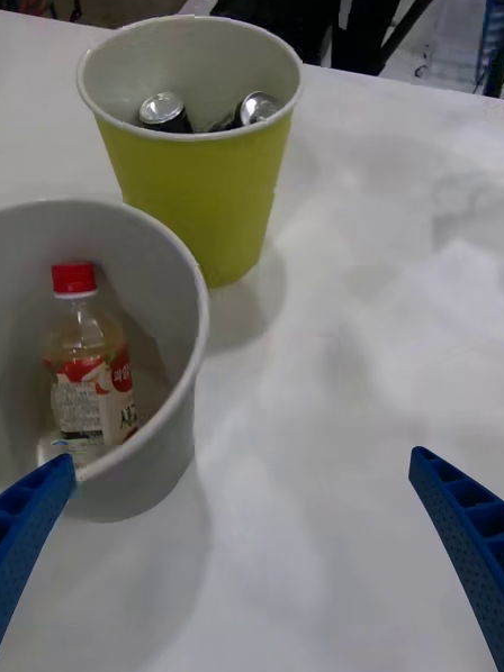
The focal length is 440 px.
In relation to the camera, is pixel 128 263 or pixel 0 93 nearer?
pixel 128 263

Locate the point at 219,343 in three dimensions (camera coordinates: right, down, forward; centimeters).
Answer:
(-3.7, 0.9, 51.6)

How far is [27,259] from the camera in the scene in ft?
1.086

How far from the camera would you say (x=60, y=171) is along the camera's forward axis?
0.657 meters

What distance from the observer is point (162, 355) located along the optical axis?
0.427 meters

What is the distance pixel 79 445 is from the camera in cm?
34.6

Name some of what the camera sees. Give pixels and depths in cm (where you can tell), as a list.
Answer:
- green bin (203,168): 38.0 cm
- bottle (86,360): 33.0 cm
- gray bin (146,472)

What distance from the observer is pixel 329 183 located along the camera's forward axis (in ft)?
2.192

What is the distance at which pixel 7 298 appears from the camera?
1.135 feet

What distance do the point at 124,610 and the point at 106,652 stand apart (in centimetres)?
3.1

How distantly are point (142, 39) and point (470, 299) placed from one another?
18.96 inches

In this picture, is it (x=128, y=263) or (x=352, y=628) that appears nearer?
(x=128, y=263)

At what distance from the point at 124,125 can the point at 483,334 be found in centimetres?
45.7

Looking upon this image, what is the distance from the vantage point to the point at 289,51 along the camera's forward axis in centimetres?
42.4

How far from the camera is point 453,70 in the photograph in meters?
2.278

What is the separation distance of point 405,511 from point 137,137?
0.416 metres

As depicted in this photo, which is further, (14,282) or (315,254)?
(315,254)

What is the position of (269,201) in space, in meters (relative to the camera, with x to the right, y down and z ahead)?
(0.019, -0.149, 0.492)
